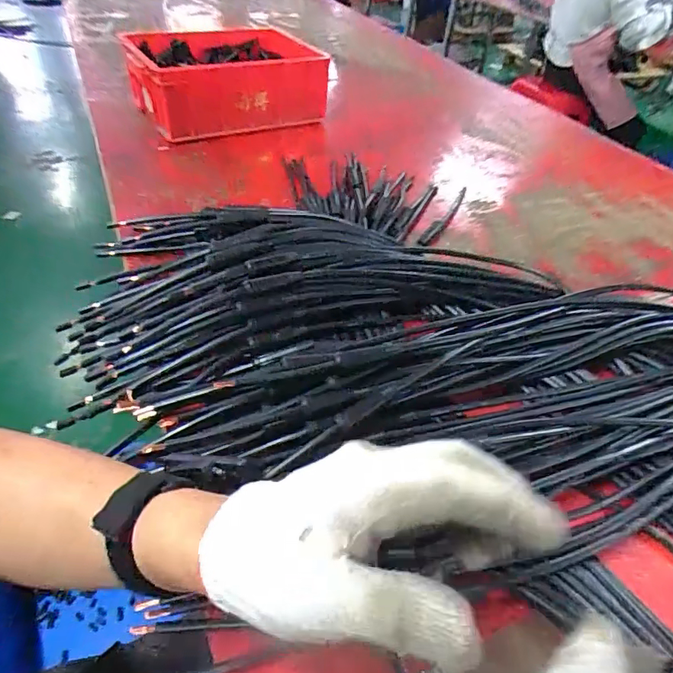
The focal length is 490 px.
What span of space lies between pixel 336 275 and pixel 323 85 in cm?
69.2

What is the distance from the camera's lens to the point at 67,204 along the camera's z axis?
2.324 meters

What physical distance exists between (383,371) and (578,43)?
240.1 centimetres

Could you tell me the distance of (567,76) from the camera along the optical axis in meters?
2.361

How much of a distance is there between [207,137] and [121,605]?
92.0 centimetres

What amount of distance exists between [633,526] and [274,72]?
100.2cm

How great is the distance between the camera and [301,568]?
8.21 inches

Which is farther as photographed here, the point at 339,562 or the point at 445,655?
the point at 339,562

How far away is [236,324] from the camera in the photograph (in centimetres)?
56.7

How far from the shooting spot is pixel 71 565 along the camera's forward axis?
31.2cm

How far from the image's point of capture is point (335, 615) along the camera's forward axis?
7.67 inches

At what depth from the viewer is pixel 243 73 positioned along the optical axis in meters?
0.976

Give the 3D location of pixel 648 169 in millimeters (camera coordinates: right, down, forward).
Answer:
(750, -402, 1170)

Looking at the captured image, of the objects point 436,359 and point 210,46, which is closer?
point 436,359

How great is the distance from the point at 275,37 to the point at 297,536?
1312 mm

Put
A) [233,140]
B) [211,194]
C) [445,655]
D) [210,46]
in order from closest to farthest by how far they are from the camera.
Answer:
[445,655]
[211,194]
[233,140]
[210,46]

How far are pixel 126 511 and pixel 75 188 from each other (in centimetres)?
251.5

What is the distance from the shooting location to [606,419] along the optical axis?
535mm

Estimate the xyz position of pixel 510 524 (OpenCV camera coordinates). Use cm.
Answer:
(7.2, 7.8, 20.1)

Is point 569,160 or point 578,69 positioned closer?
point 569,160

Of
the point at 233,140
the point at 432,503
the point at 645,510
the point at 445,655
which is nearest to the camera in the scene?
the point at 445,655

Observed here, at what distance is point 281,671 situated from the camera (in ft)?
1.232

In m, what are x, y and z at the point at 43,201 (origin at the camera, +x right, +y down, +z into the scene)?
(-1.379, -0.638, 2.298)
